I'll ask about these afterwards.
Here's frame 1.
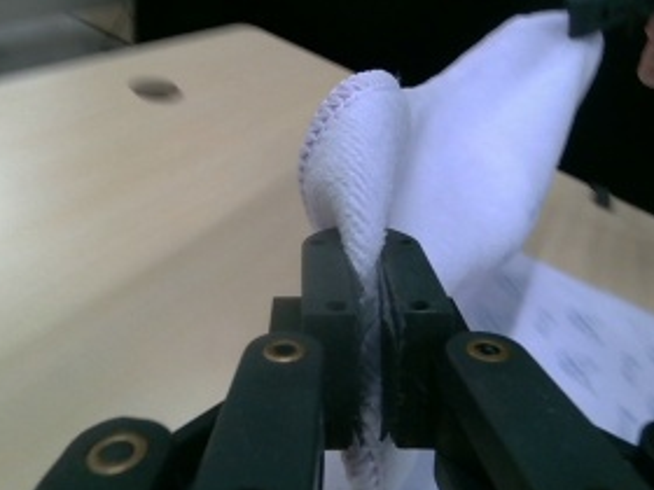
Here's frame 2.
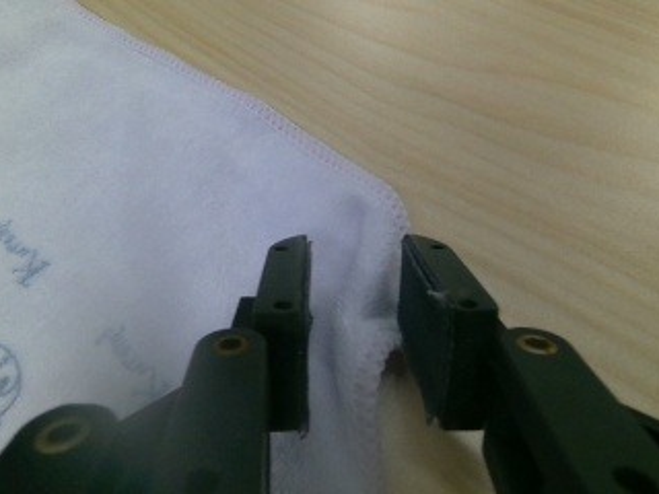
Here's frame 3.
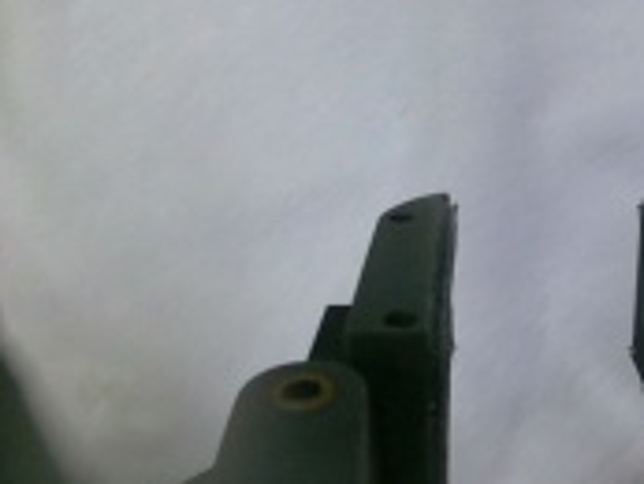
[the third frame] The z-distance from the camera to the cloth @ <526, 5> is 22.6cm.
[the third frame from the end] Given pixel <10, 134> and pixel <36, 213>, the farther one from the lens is pixel <10, 134>.
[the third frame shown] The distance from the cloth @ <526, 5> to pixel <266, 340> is 11.9cm.
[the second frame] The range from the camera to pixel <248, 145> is 13.5cm.
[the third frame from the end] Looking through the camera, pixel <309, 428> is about 5.8cm away.
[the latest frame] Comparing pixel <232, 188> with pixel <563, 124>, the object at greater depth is pixel <232, 188>.
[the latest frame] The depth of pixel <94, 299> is 23.6cm.
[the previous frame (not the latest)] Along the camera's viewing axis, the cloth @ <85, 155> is 14.7cm out.
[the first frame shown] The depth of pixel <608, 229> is 51.2cm.
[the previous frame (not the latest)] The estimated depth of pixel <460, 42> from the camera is 16.1cm.
